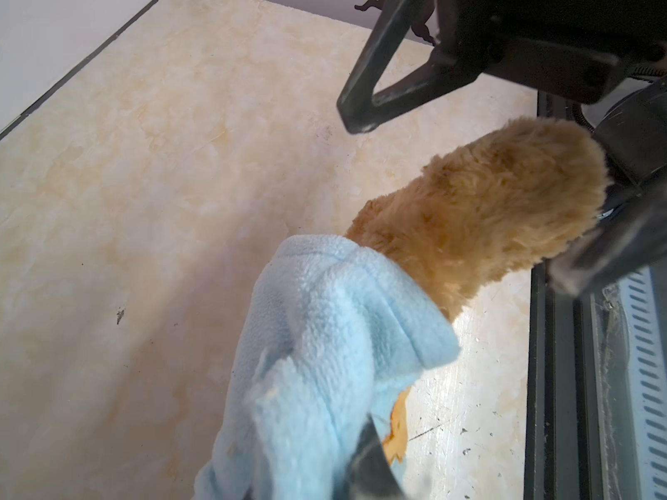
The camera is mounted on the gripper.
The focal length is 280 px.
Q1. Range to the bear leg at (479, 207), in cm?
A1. about 9.7 centimetres

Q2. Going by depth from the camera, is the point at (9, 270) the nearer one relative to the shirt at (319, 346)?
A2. nope

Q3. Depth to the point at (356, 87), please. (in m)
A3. about 0.102 metres

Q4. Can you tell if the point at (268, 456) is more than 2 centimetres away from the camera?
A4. yep

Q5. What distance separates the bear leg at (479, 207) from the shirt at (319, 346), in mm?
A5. about 69 millimetres

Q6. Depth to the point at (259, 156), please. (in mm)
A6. about 376 millimetres

